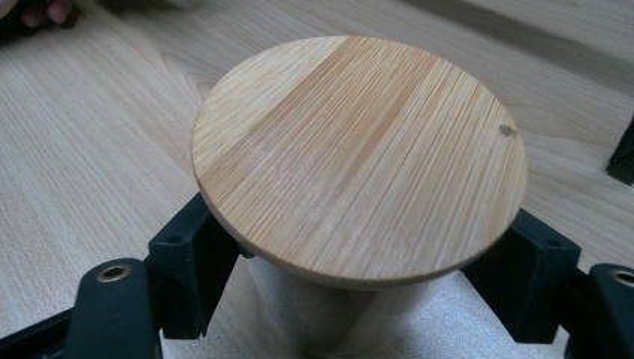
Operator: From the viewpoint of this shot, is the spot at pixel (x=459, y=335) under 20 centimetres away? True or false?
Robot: True
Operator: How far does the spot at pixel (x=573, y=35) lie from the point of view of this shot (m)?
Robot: 0.211 metres
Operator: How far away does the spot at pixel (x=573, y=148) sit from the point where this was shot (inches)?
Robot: 5.9 inches
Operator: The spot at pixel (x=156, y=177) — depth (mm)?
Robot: 133 millimetres
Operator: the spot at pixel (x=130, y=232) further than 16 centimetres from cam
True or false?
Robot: False
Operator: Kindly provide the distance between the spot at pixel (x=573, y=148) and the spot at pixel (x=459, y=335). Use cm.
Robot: 10.9 centimetres
